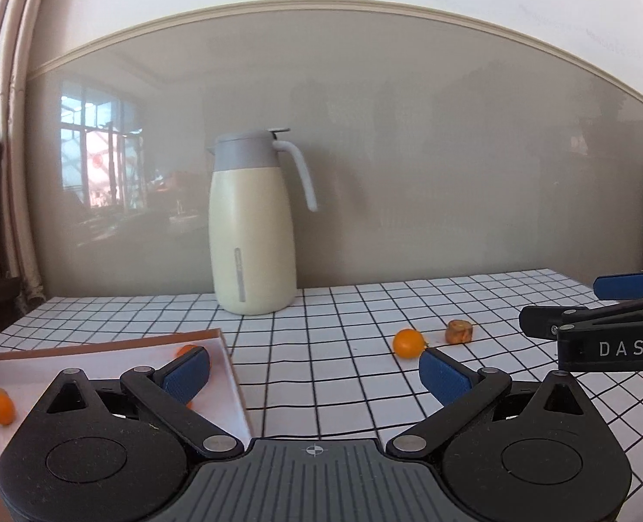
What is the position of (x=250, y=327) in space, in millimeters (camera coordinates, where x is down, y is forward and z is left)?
(92, 437, 99)

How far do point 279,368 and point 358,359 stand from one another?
0.286ft

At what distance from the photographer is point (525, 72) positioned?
0.541 metres

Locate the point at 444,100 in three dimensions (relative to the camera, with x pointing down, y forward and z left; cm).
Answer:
(-31.6, 55.0, -24.1)

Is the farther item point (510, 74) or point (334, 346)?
point (510, 74)

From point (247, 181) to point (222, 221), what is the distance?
6.7cm

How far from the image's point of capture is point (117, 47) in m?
0.464

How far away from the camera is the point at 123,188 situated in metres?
0.541

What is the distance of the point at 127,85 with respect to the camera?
49.1cm

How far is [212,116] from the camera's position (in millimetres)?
527

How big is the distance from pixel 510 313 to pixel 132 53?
83.8cm

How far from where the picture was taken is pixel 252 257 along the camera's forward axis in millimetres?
447

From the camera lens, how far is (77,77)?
1.532ft

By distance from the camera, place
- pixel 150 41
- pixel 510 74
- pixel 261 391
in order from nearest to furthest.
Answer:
pixel 261 391 < pixel 150 41 < pixel 510 74

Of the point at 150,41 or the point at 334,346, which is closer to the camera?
the point at 334,346

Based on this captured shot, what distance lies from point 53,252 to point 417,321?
0.757m

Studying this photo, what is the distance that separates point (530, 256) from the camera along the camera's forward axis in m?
0.642

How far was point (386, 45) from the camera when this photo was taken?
1.695 ft

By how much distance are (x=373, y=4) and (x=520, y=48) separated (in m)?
0.360

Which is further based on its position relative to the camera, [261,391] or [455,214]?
[455,214]

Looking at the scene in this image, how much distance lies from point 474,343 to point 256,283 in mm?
306

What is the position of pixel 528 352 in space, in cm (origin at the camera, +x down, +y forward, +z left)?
(10.8, 32.2, -25.0)

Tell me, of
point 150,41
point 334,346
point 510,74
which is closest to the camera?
point 334,346
